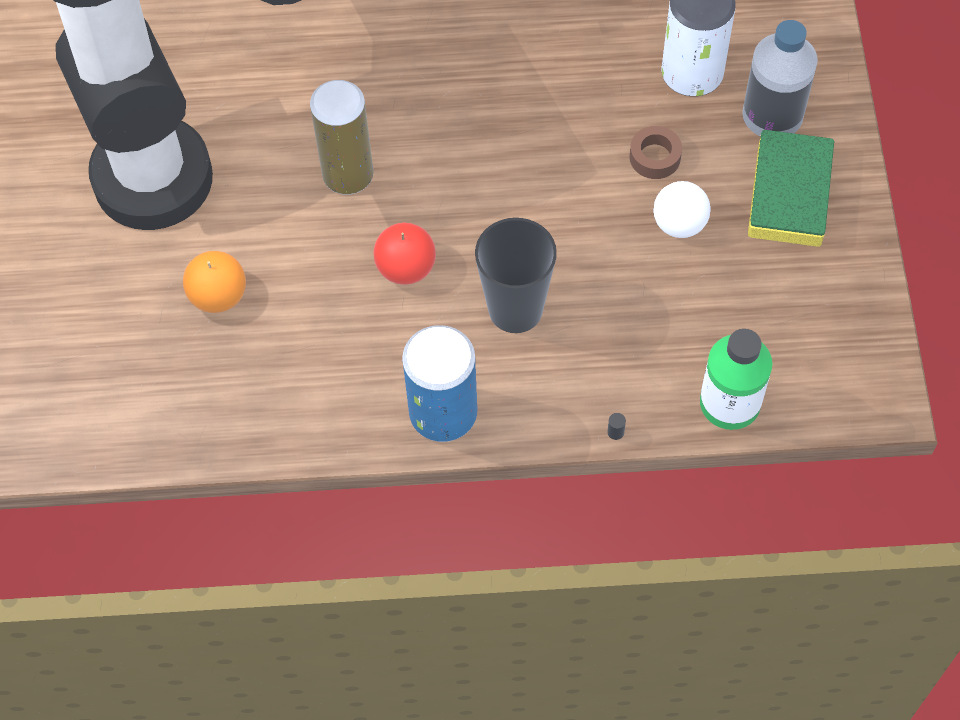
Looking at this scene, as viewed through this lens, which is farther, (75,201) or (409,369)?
(75,201)

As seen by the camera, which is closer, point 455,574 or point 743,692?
point 455,574

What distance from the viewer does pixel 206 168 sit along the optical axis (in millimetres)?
1840

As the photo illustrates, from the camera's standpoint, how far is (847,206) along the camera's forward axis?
72.63 inches

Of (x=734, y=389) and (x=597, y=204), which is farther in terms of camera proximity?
(x=597, y=204)

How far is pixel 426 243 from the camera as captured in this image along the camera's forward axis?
177.7 cm

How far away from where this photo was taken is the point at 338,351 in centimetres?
178.0

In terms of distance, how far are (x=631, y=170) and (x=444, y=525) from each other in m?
0.709

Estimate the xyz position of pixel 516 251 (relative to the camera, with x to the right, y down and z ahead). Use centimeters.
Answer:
(3.5, -10.5, 175.5)

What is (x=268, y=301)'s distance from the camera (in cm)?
180.6

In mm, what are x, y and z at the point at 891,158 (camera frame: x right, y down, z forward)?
(604, -296, 2654)

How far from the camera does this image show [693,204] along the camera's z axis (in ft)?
5.860

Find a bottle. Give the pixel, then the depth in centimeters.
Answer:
(780,80), 179.5 centimeters

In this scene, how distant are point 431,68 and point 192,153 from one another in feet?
0.903

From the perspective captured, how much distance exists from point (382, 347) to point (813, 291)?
43.2 centimetres

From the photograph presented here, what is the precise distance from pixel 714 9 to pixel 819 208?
0.225m

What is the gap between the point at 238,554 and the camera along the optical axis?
2392 mm

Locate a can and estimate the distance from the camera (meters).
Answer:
(342, 136), 1.762 meters

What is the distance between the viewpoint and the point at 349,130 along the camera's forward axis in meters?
1.757
